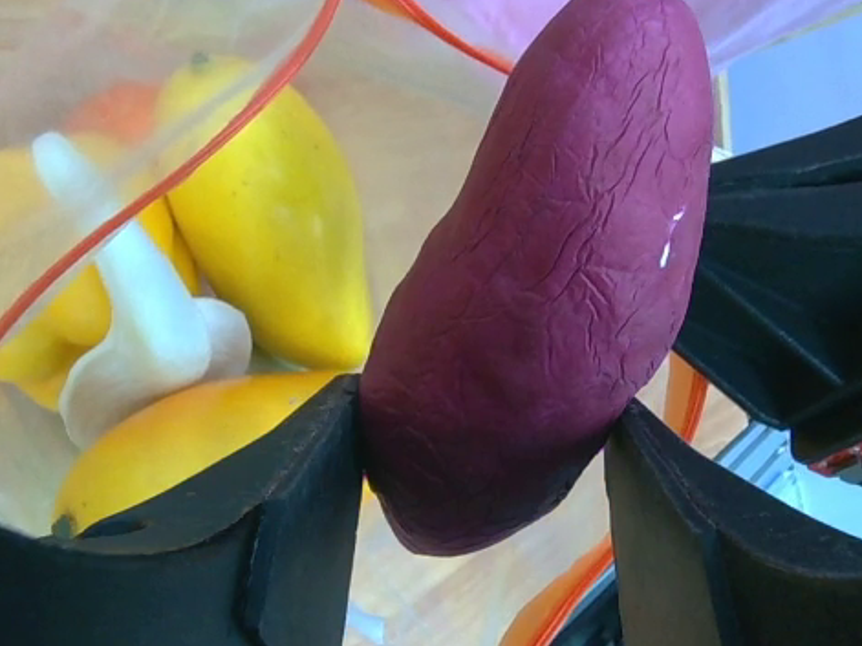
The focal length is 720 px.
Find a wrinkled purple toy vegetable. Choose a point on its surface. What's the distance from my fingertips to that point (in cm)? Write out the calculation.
Where the fingertips would meet: pixel (487, 404), depth ≈ 14.9 cm
Wrinkled purple toy vegetable: pixel (538, 308), depth ≈ 11.4 cm
Forward = object depth - fingertip depth = 11.4 - 14.9 = -3.5 cm
Right of the fingertips ≈ 0.8 cm
Down from the fingertips ≈ -2.0 cm
Distance = √(forward² + right² + down²) = √((-3.5)² + 0.8² + (-2.0)²) = 4.1 cm
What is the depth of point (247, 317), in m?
0.250
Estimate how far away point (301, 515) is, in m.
0.096
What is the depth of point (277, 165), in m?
0.234
